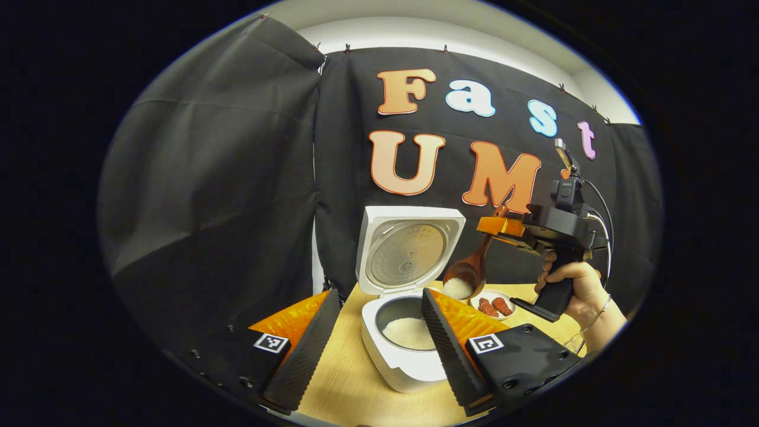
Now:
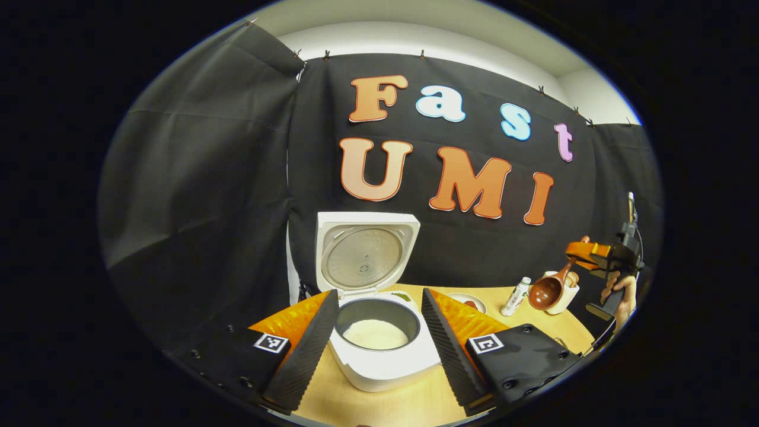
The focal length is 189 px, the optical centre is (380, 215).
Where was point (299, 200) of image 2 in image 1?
[326, 195]
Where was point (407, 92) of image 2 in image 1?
[435, 86]
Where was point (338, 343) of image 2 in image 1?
[379, 341]
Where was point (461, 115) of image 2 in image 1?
[491, 110]
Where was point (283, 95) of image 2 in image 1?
[307, 87]
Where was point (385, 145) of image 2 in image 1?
[417, 138]
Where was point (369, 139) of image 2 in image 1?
[400, 132]
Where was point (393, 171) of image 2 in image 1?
[426, 165]
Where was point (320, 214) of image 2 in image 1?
[368, 209]
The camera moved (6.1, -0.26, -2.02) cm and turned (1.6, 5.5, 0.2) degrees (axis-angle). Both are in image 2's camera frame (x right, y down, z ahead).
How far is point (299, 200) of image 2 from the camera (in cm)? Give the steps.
Same point in image 1: (326, 195)
Lens distortion: small
Without the rotation = (326, 195) rotated by (-1.6, -5.5, -0.2) degrees = (306, 200)
Parallax in x = 306 - 299 = 7 px, too small to triangulate
Estimated depth ≈ 88.9 cm
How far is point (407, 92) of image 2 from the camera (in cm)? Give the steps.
Same point in image 1: (435, 86)
Lens distortion: too large to triangulate
Estimated depth ≈ 69.9 cm
